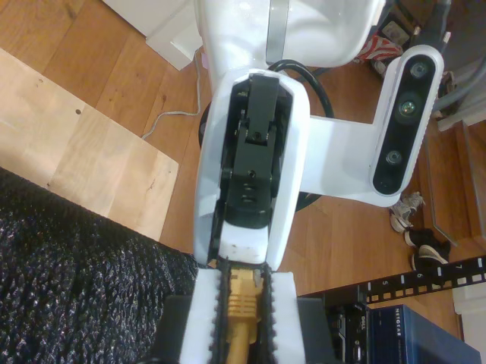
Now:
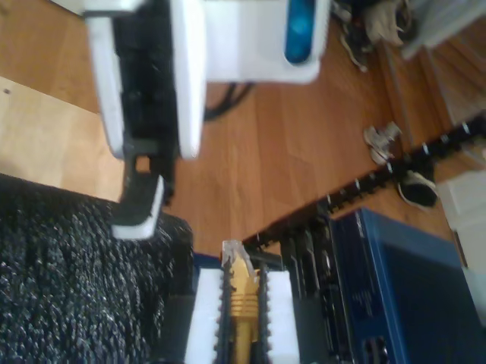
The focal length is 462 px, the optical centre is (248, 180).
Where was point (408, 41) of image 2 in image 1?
[447, 115]
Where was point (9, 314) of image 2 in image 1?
[45, 342]
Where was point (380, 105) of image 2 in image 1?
hidden
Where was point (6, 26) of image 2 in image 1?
[71, 29]
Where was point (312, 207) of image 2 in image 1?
[351, 292]
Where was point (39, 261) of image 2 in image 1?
[83, 293]
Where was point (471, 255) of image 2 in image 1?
[472, 341]
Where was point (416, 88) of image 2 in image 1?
[447, 162]
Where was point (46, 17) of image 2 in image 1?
[110, 28]
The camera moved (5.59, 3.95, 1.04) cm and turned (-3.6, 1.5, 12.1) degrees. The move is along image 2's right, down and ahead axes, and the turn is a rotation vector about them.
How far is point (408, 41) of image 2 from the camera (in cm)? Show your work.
Match in image 1: (447, 115)
Lens distortion: small
With the camera's turn undone = (447, 115) rotated by (3.6, -1.5, -12.1) degrees = (414, 47)
Shift in x = 414 - 408 = 6 px, too small to triangulate
Depth by eye ≈ 388.8 cm
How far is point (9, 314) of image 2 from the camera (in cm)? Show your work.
Match in image 1: (45, 342)
Lens distortion: small
With the camera's turn undone = (45, 342) rotated by (3.6, -1.5, -12.1) degrees = (70, 351)
Shift in x = 70 - 9 = 61 px
Pixels from centre = 70 - 248 = -178 px
Depth = (focal length * move right - pixels from centre * move ahead) / shift = (462 * 5.59 - (-178) * 1.04) / 61 = (2582.58 - (-185.12)) / 61 = 2767.7 / 61 = 45.4 cm
